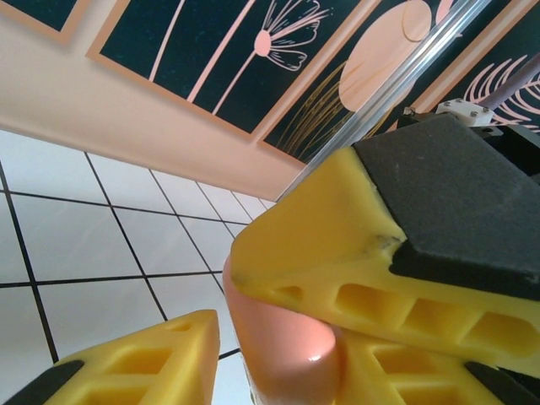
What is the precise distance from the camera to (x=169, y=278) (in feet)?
1.16

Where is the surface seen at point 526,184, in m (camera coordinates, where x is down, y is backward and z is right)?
(-0.004, -0.063, 0.049)

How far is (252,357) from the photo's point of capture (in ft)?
0.24

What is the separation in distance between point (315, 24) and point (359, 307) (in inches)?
22.40

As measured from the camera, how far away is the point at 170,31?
1.354 ft

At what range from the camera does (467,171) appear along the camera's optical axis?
67 mm

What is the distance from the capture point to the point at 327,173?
75 mm

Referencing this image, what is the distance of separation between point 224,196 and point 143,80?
0.25 m

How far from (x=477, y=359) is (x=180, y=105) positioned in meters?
0.50

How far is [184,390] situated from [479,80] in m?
0.85

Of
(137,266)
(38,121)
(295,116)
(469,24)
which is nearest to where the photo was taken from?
(137,266)

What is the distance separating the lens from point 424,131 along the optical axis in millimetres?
82

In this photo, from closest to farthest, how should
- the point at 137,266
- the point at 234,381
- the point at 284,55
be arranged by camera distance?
the point at 234,381
the point at 137,266
the point at 284,55

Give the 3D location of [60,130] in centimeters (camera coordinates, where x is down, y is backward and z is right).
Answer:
(-9.4, -41.9, -26.4)

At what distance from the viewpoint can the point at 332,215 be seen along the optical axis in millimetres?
66

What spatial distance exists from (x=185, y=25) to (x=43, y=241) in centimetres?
30.5

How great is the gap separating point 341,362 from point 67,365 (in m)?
0.06

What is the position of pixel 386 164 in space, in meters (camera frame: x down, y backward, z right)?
(-0.009, -0.072, 0.025)

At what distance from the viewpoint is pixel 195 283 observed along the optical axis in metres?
0.38

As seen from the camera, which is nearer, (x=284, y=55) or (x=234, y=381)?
(x=234, y=381)

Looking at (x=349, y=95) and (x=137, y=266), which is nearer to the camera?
(x=137, y=266)

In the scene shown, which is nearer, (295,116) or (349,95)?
(295,116)

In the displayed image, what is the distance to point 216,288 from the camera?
0.40m
